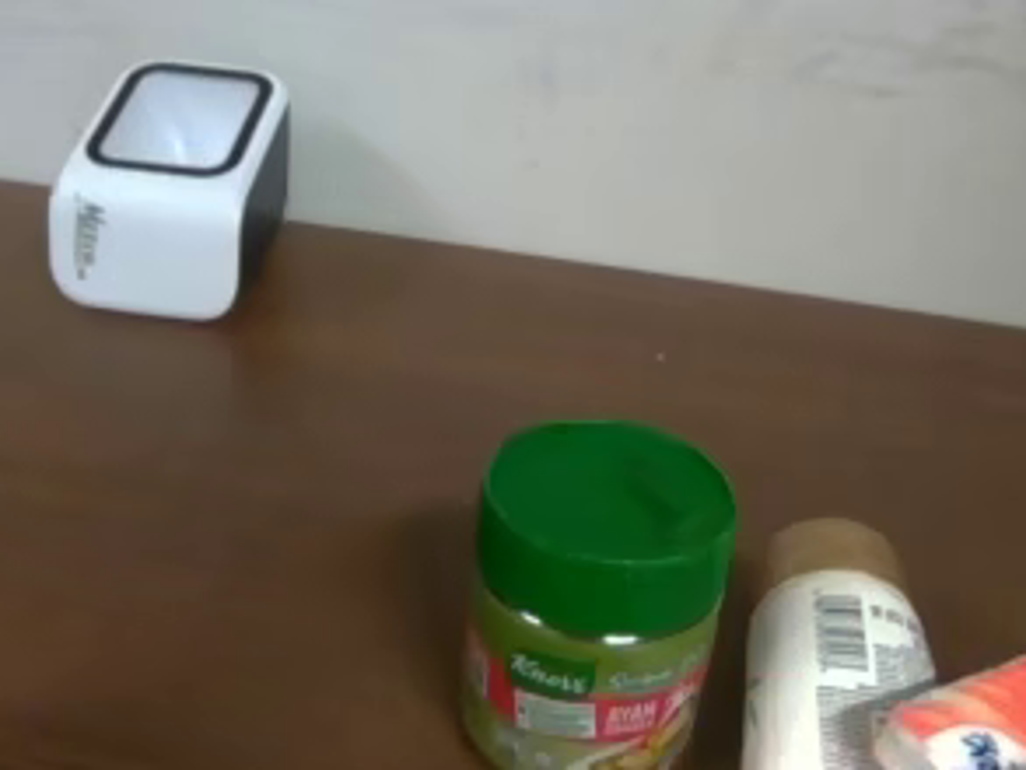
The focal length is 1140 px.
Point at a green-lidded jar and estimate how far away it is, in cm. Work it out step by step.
Position in the image: (607, 505)
Endpoints: (474, 596), (717, 623)
Size in the image = √((717 − 474)² + (623 − 596)²) = 244 px
Actual size ≈ 6.2 cm
Distance from the camera = focal length × actual size ÷ size in the image = 1140 × 6.2 ÷ 244 = 29.0 cm
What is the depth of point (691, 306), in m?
0.590
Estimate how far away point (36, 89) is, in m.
0.640
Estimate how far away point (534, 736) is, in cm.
29.8
